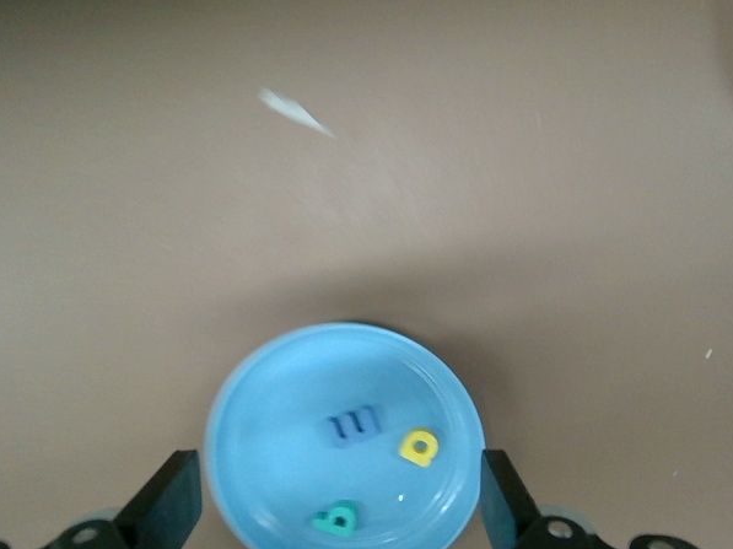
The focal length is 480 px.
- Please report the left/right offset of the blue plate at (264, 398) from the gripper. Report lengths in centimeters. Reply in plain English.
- Probably 6.9 cm left.
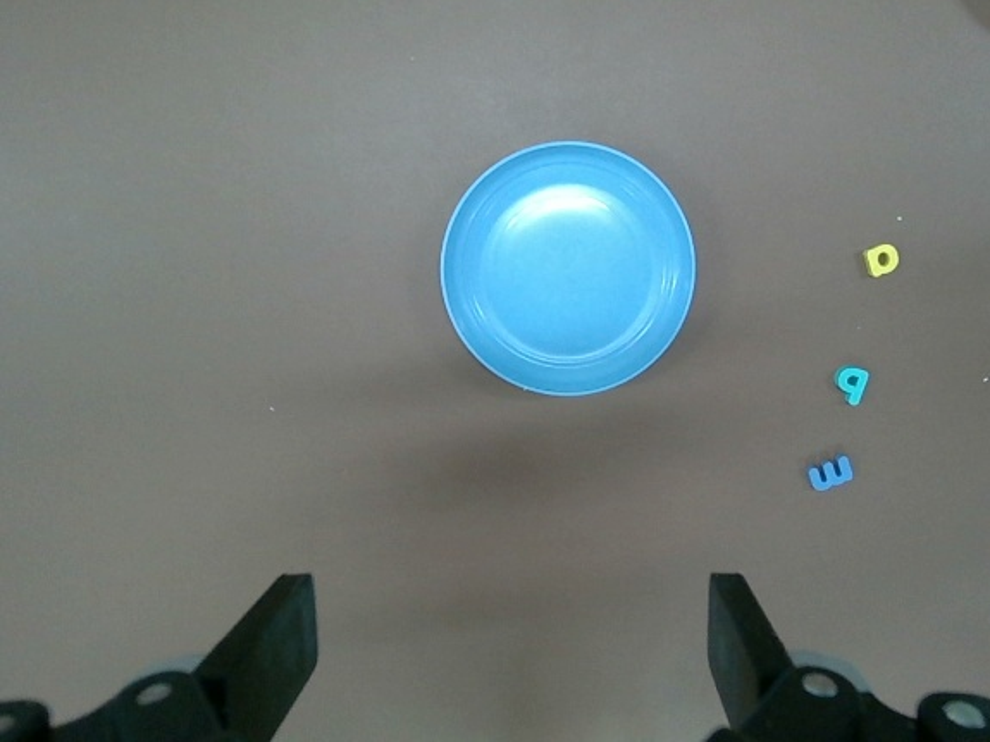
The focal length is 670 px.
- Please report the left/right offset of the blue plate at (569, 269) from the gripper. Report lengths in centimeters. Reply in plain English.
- Probably 2.0 cm right.
